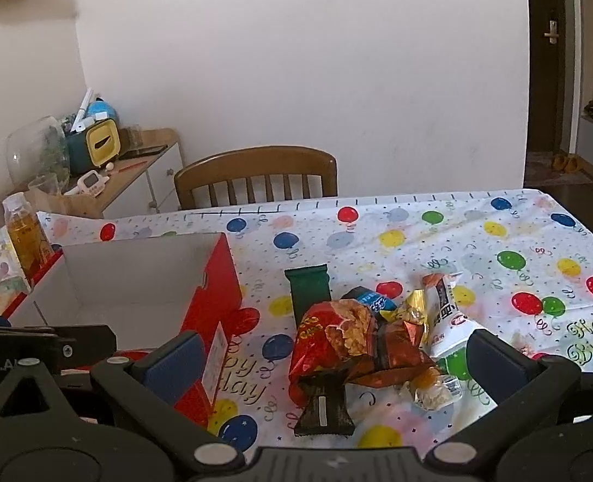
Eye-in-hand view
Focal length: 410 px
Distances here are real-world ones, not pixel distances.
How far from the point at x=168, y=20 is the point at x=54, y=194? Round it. around 73 cm
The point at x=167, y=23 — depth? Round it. around 119 cm
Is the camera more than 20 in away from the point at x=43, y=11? yep
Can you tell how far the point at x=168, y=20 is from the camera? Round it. around 119 cm
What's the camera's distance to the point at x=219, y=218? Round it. around 78 cm
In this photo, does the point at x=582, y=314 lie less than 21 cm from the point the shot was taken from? nope
